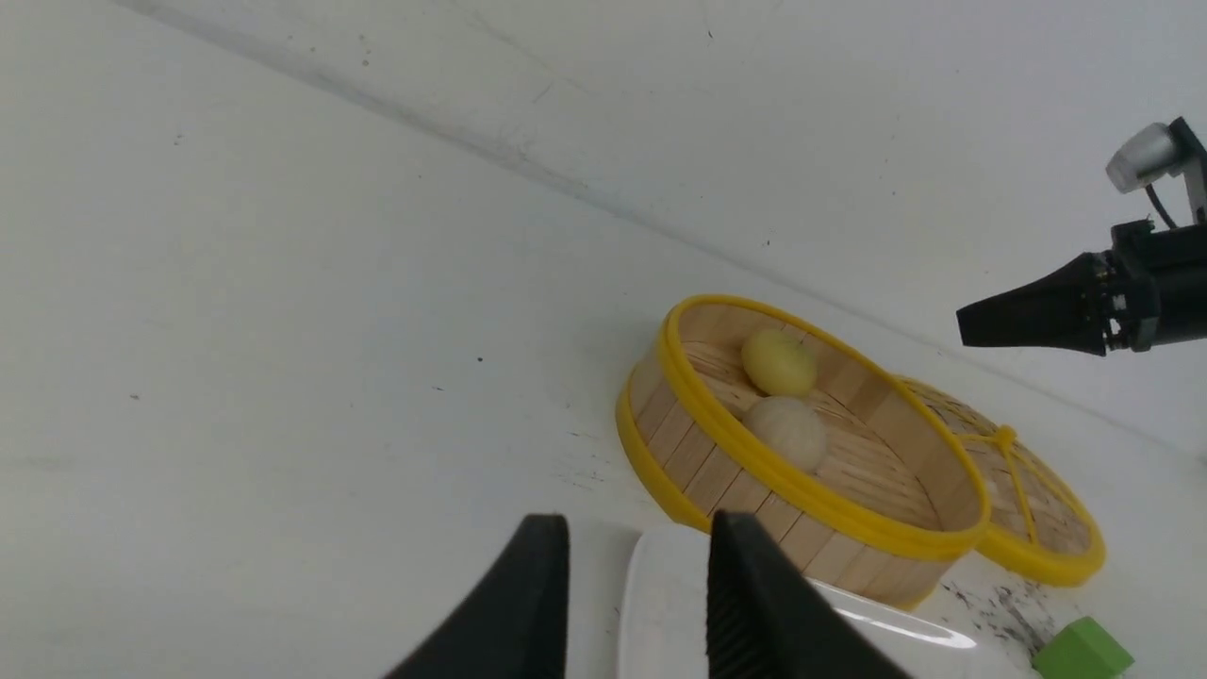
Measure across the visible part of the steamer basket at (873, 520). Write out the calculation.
Physical span ≈ 21.2 cm
Edges: (636, 367), (975, 544)
Span in pixels = √((975 − 636)² + (544 − 367)²) = 382 px
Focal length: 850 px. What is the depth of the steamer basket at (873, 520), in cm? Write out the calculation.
Distance = focal length × physical span ÷ span in pixels = 850 × 21.2 ÷ 382 = 47.2 cm
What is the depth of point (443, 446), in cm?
42.3
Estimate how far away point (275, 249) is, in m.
0.496
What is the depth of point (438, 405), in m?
0.446
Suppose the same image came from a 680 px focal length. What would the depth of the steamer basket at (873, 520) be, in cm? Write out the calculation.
Distance = focal length × physical span ÷ span in pixels = 680 × 21.2 ÷ 382 = 37.7 cm
